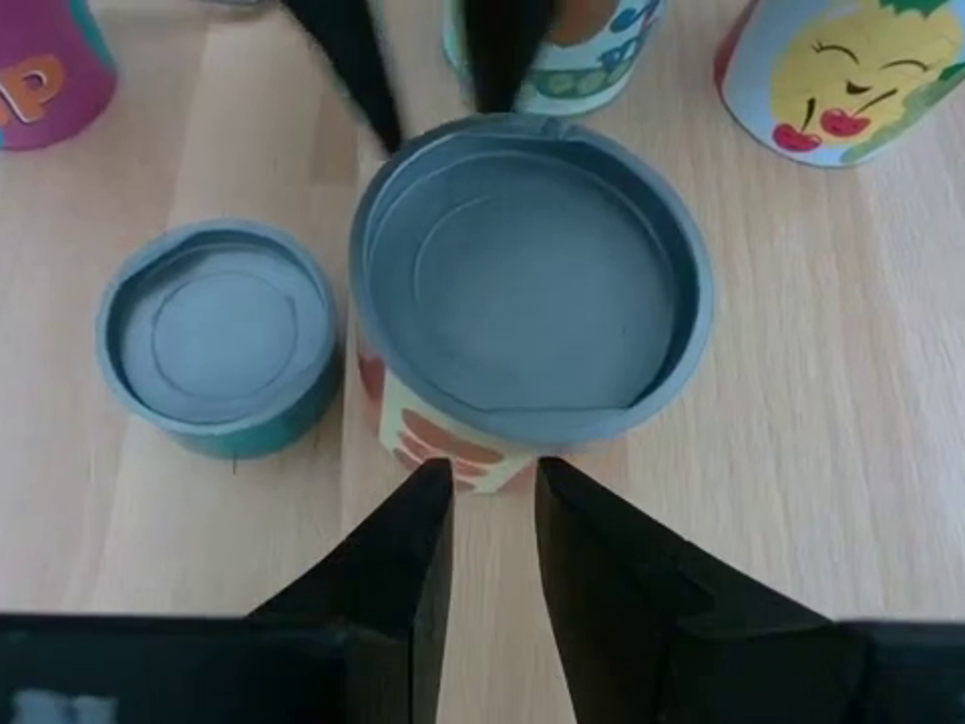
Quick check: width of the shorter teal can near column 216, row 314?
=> 2.5 inches or so.
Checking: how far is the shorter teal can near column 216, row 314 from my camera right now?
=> Somewhere near 7.4 inches.
